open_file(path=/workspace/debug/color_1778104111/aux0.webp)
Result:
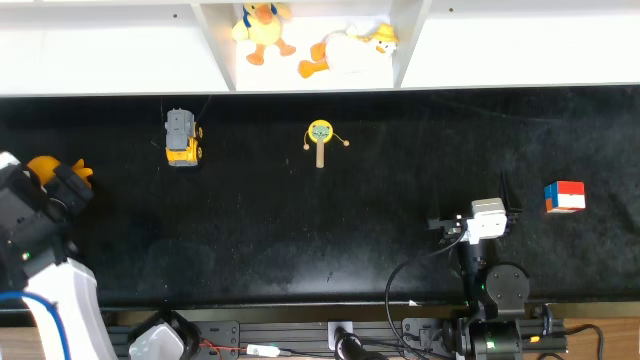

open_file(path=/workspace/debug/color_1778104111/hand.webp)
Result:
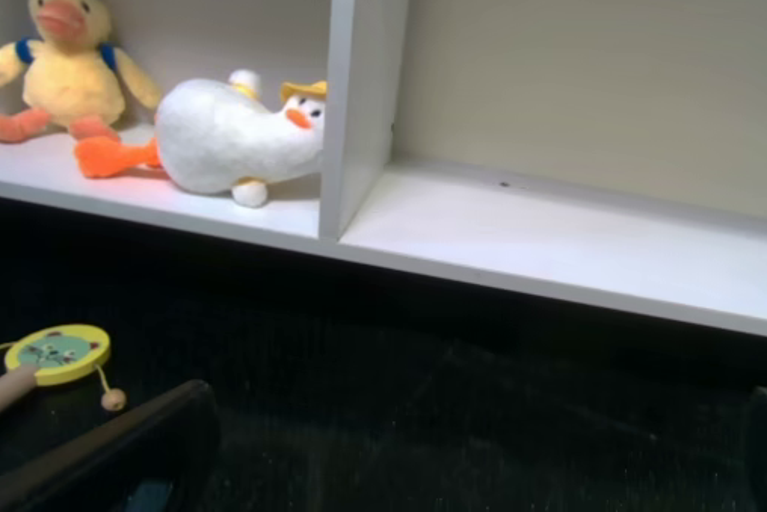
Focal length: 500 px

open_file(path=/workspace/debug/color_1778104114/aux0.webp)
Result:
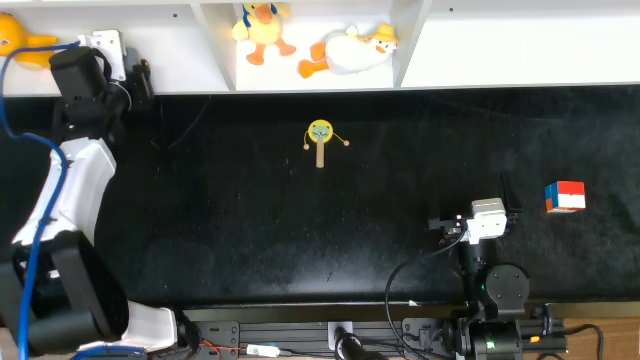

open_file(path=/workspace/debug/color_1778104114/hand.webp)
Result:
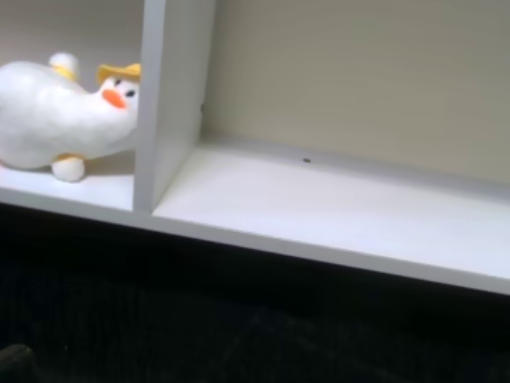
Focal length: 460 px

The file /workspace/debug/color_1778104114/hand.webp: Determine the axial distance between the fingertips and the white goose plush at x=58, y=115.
0.232 m

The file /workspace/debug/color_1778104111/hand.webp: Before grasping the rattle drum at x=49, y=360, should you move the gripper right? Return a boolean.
False

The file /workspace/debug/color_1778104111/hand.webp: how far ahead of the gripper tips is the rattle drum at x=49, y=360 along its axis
0.143 m

